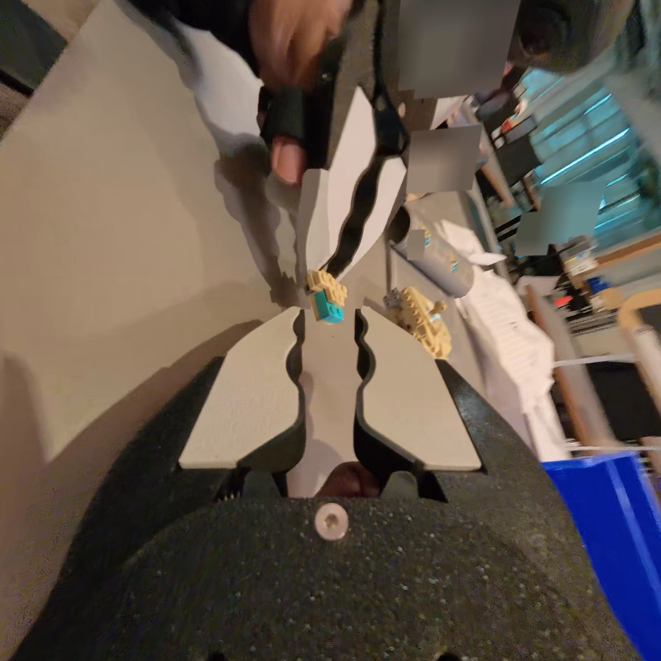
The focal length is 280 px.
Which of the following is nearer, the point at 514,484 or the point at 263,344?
the point at 514,484

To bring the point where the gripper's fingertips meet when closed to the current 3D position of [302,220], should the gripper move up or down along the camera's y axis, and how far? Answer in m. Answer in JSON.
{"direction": "up", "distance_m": 0.049}

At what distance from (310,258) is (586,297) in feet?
19.69

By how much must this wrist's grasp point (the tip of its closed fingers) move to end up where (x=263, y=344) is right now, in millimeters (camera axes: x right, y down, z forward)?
(-24, 15, -44)

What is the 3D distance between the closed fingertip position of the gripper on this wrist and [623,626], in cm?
43.8

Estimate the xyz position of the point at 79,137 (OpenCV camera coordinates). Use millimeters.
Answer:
(-123, -95, 136)

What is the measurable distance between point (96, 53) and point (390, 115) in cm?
16.9

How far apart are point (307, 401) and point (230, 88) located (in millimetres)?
253

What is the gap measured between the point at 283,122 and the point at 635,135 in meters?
7.49

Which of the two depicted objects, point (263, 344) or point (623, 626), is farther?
point (623, 626)

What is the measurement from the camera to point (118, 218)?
0.14m

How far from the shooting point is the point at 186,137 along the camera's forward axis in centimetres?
17.8

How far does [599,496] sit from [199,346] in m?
0.46

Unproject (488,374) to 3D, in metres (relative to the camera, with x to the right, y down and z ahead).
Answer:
(0.212, 0.059, 0.372)

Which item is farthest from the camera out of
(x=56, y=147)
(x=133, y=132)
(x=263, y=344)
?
(x=133, y=132)

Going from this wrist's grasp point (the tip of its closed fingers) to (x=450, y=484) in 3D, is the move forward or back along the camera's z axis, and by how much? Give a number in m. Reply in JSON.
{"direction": "back", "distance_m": 0.084}

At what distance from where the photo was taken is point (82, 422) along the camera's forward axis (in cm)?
10.3

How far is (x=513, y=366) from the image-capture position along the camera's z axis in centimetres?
37.5

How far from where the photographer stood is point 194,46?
0.21 m

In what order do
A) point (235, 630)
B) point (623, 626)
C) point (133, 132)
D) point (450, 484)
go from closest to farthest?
point (235, 630)
point (450, 484)
point (133, 132)
point (623, 626)

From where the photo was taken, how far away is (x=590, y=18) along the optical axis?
0.334ft

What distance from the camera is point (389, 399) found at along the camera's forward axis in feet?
0.26

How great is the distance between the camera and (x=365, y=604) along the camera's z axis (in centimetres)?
4.1

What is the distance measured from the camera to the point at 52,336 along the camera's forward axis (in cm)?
10.5

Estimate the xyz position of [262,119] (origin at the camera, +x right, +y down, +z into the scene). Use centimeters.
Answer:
(-4.7, -14.5, 19.1)

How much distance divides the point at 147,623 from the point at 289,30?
215mm
